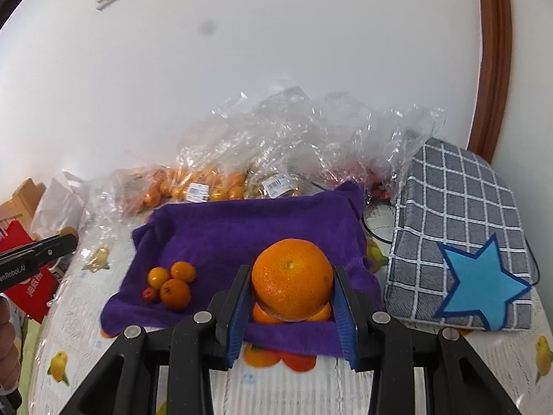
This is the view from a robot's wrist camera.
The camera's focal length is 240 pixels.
If a spotlight sweeping sideways lit the blue star first and then the big bright orange at [292, 277], which way was it moving, right or left?
A: right B: left
Answer:
B: left
Turn the picture upside down. Is the big bright orange at [292, 277] now to the left or right of the blue star?
A: right B: left
Answer:
A: right
Making a collage where they overlap and the real depth order is kept, which of the blue star or the big bright orange at [292, 277] goes in front?
A: the big bright orange B: the blue star
Answer:
A: the big bright orange
